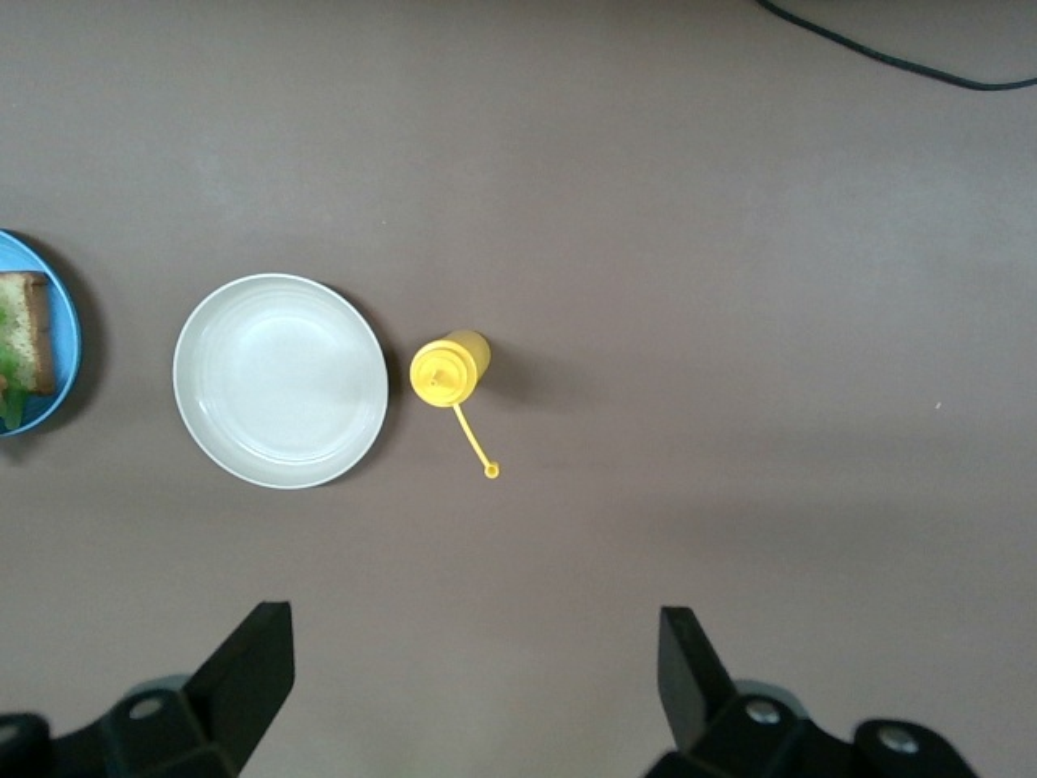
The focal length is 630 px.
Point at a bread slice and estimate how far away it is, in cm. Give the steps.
Pixel: (26, 360)
Edge pixels: (27, 273), (27, 391)
Size in pixels = 391 − 273 = 118 px
Physical size ≈ 10.9 cm
Distance = focal length × physical size ÷ size in pixels = 630 × 10.9 ÷ 118 = 58.2 cm
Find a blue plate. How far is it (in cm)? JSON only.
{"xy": [17, 255], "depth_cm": 56.5}
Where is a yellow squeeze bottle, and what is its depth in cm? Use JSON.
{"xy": [448, 365], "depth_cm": 43.0}
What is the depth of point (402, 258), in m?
0.567
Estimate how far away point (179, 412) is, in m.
0.602
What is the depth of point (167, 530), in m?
0.624
